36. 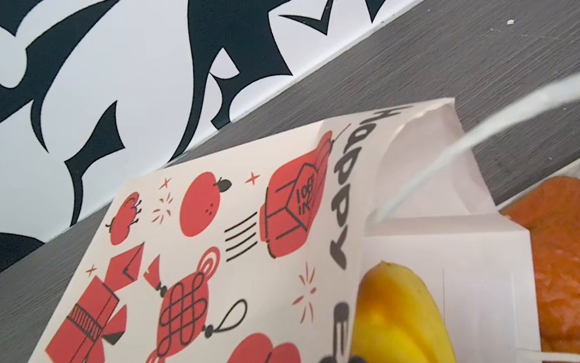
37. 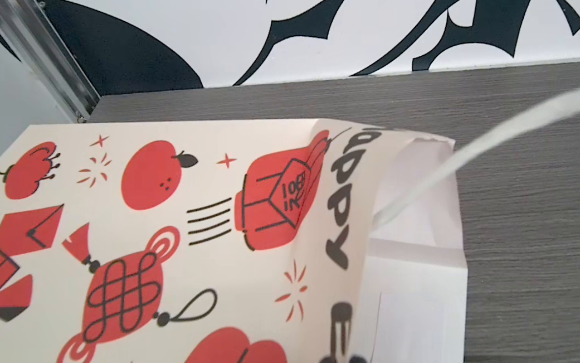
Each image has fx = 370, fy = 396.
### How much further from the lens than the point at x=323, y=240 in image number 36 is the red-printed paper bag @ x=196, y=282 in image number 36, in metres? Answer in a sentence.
Depth-wise, the red-printed paper bag @ x=196, y=282 in image number 36 exceeds the point at x=323, y=240 in image number 36 by 0.061 meters.

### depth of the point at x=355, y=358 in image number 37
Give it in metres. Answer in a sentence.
The point at x=355, y=358 in image number 37 lies at roughly 0.091 meters from the camera.

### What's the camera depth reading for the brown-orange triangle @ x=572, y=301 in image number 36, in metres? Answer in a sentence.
Seen from the camera, the brown-orange triangle @ x=572, y=301 in image number 36 lies at a depth of 0.189 meters.

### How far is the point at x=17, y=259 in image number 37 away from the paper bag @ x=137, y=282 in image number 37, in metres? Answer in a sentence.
Between the point at x=17, y=259 in image number 37 and the paper bag @ x=137, y=282 in image number 37, the distance is 0.064 meters.

